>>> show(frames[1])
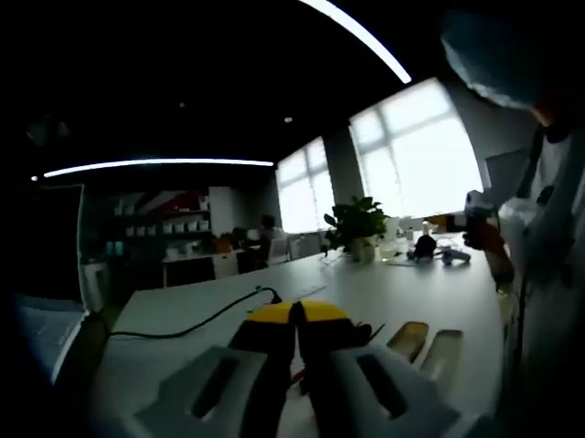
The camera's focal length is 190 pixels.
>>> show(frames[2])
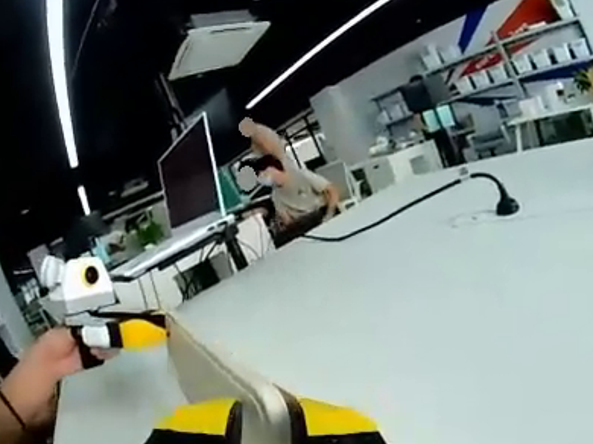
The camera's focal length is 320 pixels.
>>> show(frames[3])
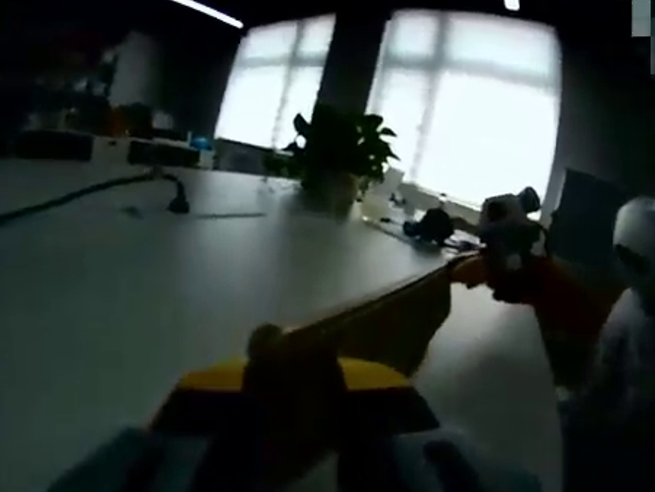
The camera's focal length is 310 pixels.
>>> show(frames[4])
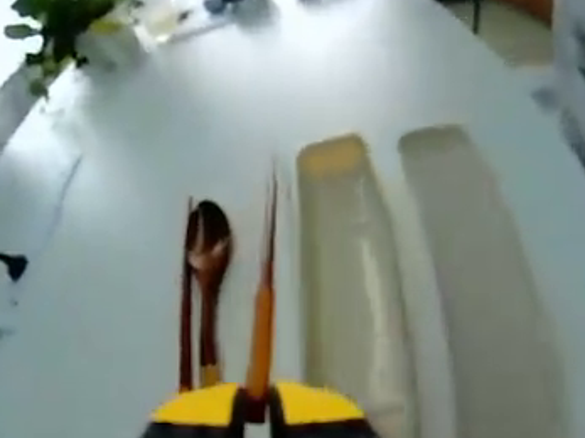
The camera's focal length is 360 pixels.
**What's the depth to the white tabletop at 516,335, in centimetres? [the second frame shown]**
17.0 centimeters

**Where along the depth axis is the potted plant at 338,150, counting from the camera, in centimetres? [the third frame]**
100.6 centimeters

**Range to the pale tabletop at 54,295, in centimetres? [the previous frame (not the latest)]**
16.2 centimeters

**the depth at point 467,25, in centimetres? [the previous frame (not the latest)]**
197.1 centimeters

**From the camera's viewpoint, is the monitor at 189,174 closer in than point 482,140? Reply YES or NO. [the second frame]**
YES

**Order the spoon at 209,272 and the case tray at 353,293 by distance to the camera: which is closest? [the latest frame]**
The case tray

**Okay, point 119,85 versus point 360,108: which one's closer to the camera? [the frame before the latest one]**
Point 360,108

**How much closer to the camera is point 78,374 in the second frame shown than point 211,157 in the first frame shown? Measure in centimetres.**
319.8 centimeters

